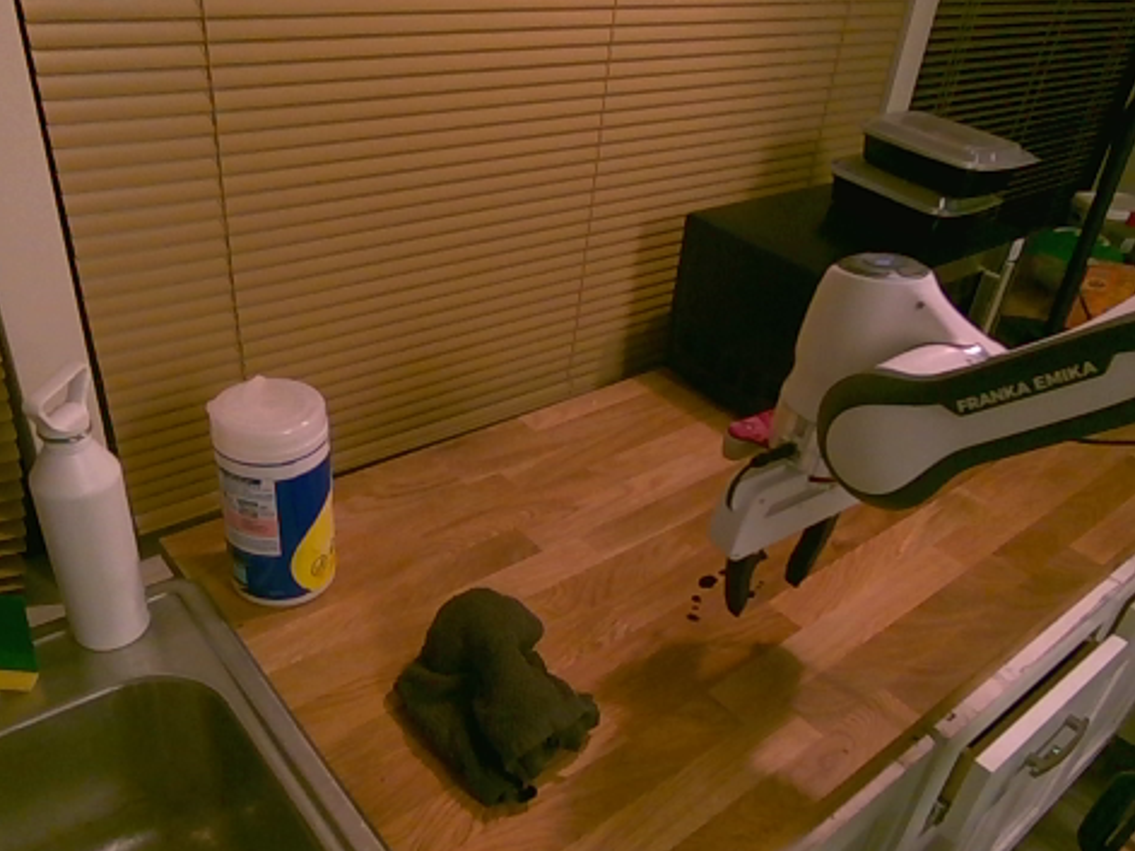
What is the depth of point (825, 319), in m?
0.730
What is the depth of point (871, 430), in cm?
63.6
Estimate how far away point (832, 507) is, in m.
0.866
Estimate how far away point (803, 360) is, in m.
0.757
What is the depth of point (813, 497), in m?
0.834
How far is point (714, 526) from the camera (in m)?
0.809
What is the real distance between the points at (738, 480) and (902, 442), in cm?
16.8
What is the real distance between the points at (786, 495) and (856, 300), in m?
0.177
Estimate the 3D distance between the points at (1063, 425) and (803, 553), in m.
0.380
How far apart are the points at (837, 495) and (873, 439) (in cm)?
23.2
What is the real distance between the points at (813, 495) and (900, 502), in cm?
18.7
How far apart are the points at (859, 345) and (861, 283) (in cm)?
4.7
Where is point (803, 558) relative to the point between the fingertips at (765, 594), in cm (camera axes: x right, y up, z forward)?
3.7, 3.5, 0.0
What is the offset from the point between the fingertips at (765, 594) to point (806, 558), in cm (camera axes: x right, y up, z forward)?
3.9, 3.5, -0.2
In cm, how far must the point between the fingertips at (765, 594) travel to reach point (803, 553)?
5.4
